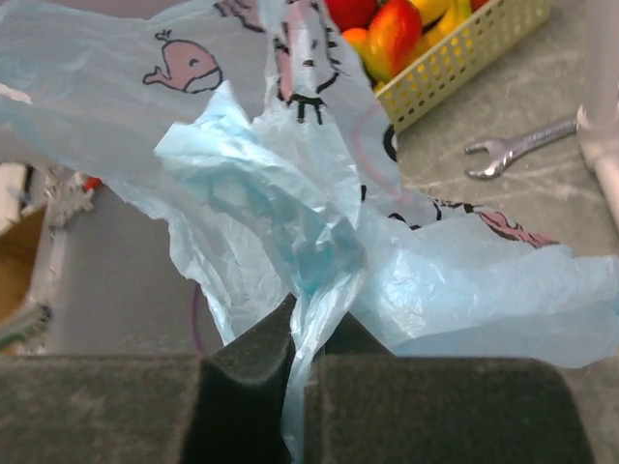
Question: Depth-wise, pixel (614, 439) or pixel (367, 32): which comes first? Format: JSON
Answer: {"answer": "pixel (614, 439)"}

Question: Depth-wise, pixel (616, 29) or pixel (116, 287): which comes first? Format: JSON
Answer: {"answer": "pixel (616, 29)"}

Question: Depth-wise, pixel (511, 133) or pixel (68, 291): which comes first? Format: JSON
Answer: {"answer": "pixel (511, 133)"}

